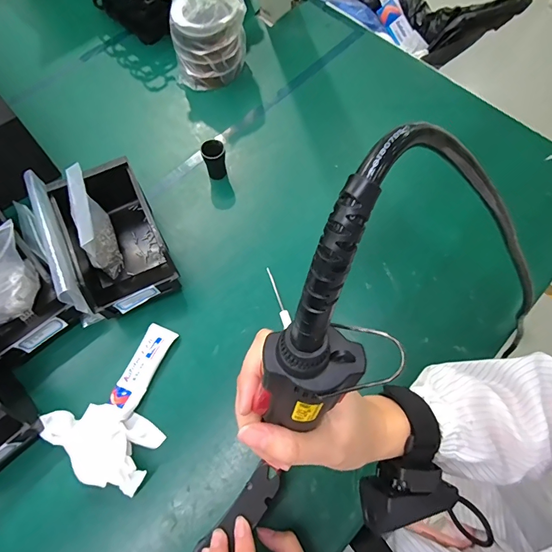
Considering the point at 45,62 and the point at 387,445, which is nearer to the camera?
the point at 387,445

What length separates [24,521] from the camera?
414mm

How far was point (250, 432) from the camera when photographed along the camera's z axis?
0.690 feet

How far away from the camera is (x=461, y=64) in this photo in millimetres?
2046

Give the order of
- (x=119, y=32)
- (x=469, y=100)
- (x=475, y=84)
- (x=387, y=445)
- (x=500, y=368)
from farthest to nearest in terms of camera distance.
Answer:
1. (x=475, y=84)
2. (x=119, y=32)
3. (x=469, y=100)
4. (x=500, y=368)
5. (x=387, y=445)

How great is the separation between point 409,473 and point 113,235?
42.9cm

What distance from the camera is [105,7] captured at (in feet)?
2.230

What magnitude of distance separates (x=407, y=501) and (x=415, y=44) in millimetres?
995

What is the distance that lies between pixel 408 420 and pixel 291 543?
16.4 cm

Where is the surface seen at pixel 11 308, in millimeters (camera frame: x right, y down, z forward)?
(-310, 38, 454)

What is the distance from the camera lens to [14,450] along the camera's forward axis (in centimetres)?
40.4

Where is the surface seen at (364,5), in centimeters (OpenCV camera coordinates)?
(22.1, -67.6, 97.1)

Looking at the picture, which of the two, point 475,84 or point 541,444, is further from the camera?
point 475,84

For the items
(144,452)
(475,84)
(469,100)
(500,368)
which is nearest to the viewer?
(500,368)

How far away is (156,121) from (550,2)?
94.90 inches

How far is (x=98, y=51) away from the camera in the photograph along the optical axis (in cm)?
66.8

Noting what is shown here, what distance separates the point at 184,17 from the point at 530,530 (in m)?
0.756

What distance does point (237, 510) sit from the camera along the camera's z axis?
31.8cm

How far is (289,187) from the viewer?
0.566 m

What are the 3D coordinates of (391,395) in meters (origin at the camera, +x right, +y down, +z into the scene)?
(0.091, 0.093, 0.303)

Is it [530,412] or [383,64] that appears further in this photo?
[383,64]

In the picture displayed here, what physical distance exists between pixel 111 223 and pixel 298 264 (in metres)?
0.251

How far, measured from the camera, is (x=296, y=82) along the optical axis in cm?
64.0
